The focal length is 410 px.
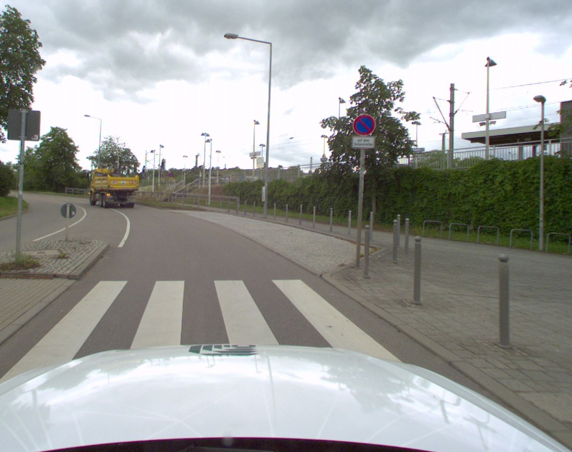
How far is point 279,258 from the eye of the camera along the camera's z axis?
30.9 feet

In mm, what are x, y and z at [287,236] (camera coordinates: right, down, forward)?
(-67, 302, 13919)

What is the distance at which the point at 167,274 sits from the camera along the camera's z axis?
7.43 m

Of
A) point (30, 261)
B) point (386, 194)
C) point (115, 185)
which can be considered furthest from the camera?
point (115, 185)

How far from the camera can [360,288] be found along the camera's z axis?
6673 millimetres

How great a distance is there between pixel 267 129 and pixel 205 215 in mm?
6172

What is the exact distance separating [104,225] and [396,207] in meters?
17.2

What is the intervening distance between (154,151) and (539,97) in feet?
124

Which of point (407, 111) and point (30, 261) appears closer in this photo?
point (30, 261)

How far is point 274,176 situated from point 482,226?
16816 mm

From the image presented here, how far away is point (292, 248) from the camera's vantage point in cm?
1093

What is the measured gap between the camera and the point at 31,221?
61.5 ft

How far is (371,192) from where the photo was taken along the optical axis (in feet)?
84.4

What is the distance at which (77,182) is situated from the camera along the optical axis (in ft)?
213

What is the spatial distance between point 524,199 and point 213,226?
1487 centimetres

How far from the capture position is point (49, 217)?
2092 centimetres

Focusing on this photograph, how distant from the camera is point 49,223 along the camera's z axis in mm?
17257

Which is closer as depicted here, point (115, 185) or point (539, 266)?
point (539, 266)

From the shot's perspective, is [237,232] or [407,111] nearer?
[237,232]

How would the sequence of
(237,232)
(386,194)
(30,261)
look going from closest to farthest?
1. (30,261)
2. (237,232)
3. (386,194)

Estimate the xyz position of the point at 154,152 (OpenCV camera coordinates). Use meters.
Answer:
(-15.67, -8.53, 45.60)

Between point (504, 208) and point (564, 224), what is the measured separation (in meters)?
2.45

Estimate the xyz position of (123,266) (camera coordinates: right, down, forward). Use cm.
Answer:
(-341, 83, 812)
